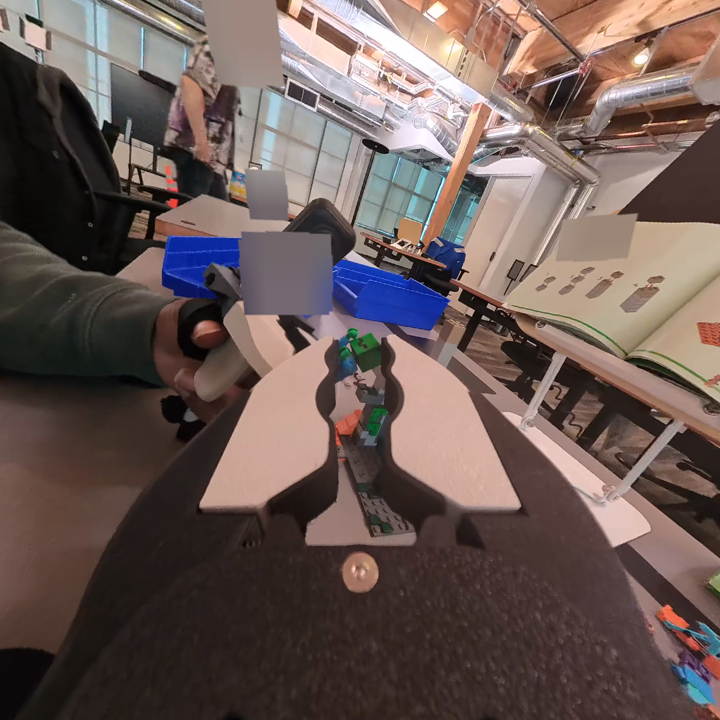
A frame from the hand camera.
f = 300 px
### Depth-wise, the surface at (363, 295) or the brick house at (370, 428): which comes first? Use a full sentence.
In the comparison between the surface at (363, 295) and the brick house at (370, 428), the closer to the camera is the brick house at (370, 428).

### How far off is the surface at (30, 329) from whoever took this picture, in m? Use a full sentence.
The estimated depth of the surface at (30, 329) from the camera is 0.240 meters.

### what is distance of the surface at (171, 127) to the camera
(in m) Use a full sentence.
The camera sees the surface at (171, 127) at a depth of 1.809 meters.

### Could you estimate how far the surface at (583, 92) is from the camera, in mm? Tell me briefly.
The surface at (583, 92) sits 3764 millimeters from the camera.

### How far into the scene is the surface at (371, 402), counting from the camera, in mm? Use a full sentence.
The surface at (371, 402) has a depth from the camera of 302 millimeters.

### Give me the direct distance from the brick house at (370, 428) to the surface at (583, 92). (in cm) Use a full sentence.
The direct distance between the brick house at (370, 428) and the surface at (583, 92) works out to 558.3 centimeters.

